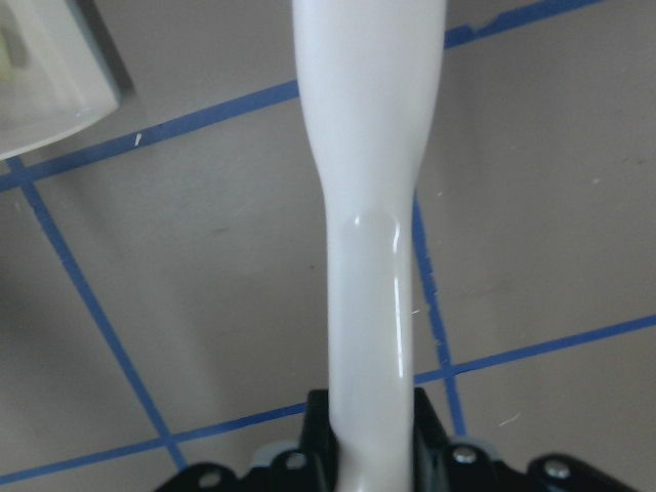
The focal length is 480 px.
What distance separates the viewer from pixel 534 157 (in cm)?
30.9

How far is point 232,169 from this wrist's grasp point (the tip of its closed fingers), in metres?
0.198

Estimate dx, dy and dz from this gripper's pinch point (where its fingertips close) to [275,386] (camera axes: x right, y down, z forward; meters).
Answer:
(-0.055, 0.054, 0.221)

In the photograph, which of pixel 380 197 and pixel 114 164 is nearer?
pixel 380 197

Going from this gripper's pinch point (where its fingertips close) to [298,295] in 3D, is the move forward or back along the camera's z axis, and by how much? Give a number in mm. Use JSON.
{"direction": "forward", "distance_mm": 187}

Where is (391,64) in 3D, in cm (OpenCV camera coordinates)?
(1.6, -4.8, 12.4)

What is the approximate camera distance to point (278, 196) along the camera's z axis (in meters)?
0.316

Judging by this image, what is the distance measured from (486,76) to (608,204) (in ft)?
0.412

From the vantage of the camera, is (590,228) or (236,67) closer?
(236,67)

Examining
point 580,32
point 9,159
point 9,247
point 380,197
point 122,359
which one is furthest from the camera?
point 122,359

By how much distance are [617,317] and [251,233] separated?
0.282 metres

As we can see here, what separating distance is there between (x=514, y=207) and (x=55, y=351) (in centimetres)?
35.3

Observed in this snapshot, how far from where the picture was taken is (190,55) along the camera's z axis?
0.280m

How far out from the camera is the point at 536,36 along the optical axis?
0.917 ft

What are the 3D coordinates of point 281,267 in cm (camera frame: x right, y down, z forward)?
(-3.4, 1.4, 33.8)

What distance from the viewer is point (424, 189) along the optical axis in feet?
1.038

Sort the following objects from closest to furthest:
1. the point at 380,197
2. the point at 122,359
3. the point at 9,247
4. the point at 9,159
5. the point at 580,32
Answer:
1. the point at 380,197
2. the point at 580,32
3. the point at 9,159
4. the point at 9,247
5. the point at 122,359

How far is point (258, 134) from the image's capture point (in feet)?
0.983

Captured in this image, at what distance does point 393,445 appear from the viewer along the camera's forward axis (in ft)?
0.433

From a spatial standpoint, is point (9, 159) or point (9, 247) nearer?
point (9, 159)

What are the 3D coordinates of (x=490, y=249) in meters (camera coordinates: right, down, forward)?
(0.114, 0.001, 0.335)

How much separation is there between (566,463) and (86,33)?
306 mm

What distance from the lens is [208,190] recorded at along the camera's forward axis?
0.313 metres

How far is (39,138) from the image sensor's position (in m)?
0.294

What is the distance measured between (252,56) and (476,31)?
13.2 centimetres

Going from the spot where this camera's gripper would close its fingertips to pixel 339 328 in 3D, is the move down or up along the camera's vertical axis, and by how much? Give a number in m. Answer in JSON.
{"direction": "up", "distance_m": 0.035}

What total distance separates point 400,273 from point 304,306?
226 millimetres
